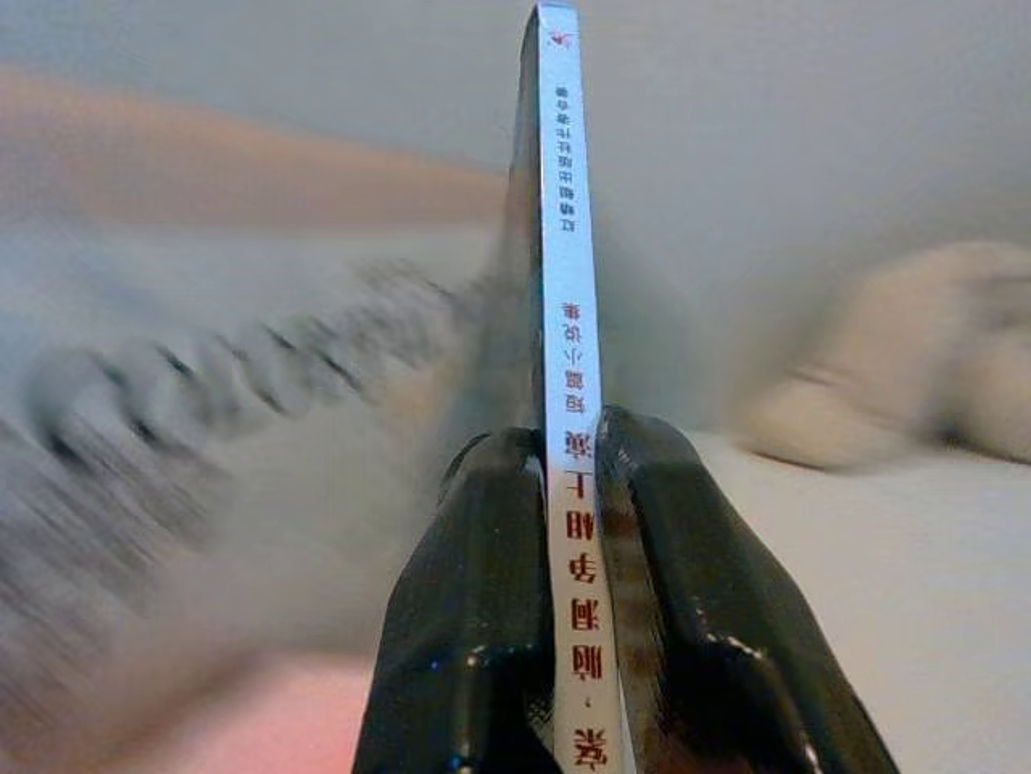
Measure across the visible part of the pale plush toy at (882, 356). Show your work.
Physical span ≈ 26.5 cm
Edges: (879, 270), (887, 457)
Apparent span = √((887 - 879)² + (457 - 270)²) = 187 px
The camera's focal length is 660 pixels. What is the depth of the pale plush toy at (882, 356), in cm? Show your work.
Distance from the camera = focal length × physical span / apparent span = 660 × 26.5 / 187 = 93.5 cm
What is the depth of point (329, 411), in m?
0.508
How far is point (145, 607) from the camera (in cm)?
36.0
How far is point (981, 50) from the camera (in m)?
0.839
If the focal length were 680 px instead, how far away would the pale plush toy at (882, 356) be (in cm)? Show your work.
Distance from the camera = focal length × physical span / apparent span = 680 × 26.5 / 187 = 96.4 cm
